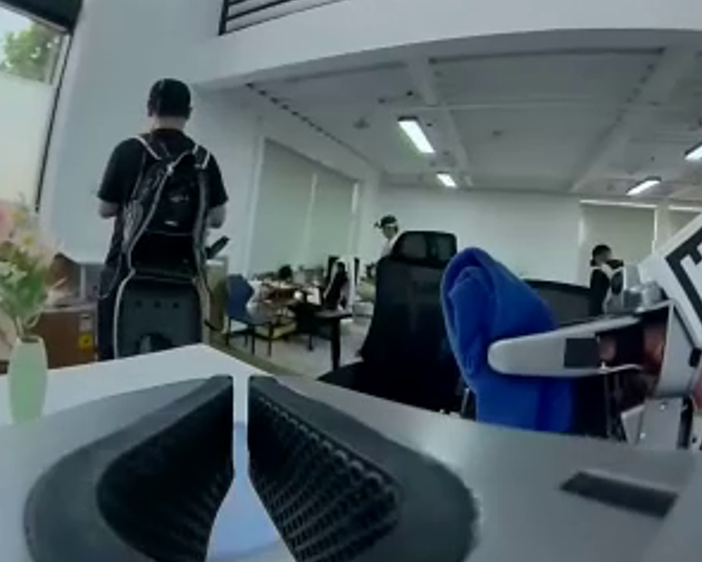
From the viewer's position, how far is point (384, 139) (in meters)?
5.00

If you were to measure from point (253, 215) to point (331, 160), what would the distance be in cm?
200.5

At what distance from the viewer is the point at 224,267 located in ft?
11.40

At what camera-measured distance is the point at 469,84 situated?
120.57 inches

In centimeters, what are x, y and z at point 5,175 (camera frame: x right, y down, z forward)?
(-234.5, -64.2, 165.6)

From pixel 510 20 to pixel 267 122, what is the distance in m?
2.84

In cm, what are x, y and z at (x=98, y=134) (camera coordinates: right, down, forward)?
(-180.8, -103.5, 202.6)

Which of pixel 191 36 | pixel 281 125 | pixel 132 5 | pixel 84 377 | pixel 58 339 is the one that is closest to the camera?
pixel 84 377

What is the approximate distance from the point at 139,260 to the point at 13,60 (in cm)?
216.1

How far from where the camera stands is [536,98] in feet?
10.51

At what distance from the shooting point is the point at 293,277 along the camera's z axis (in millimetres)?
5194

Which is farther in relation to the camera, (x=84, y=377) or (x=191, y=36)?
(x=191, y=36)

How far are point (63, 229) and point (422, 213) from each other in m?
5.56

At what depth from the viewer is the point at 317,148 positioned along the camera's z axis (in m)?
4.94

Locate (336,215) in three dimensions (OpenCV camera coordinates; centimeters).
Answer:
(-21.6, -108.0, 601.7)

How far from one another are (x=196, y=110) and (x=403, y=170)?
3956 millimetres

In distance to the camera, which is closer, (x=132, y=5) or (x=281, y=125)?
(x=132, y=5)

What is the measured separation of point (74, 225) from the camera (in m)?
2.02

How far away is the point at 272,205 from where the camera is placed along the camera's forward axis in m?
4.42

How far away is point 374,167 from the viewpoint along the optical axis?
6111 mm

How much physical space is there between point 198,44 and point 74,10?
1.20 metres

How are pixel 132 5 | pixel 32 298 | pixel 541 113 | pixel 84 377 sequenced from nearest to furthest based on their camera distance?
1. pixel 32 298
2. pixel 84 377
3. pixel 132 5
4. pixel 541 113

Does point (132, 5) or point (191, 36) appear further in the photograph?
point (191, 36)
